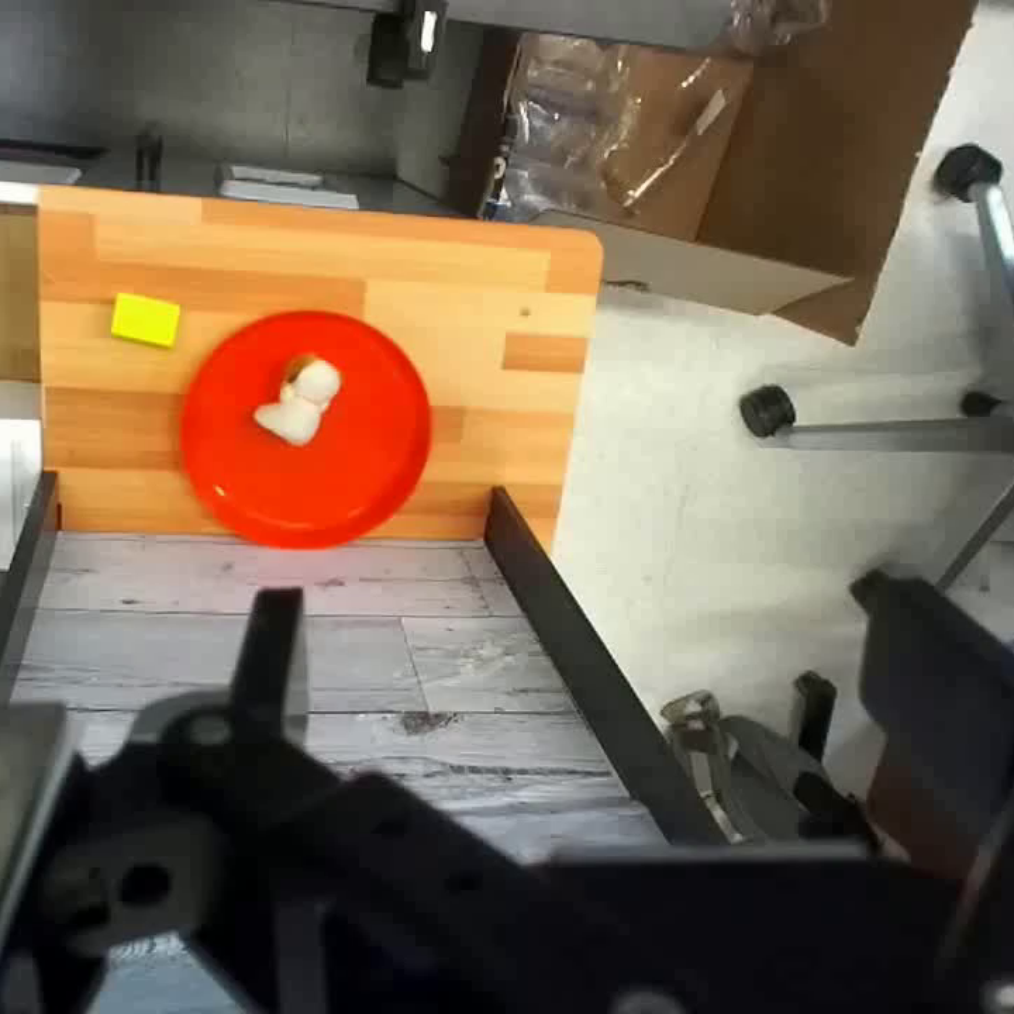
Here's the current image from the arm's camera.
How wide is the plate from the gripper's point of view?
181mm.
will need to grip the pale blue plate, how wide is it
Not in this picture.
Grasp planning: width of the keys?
No keys in this image.
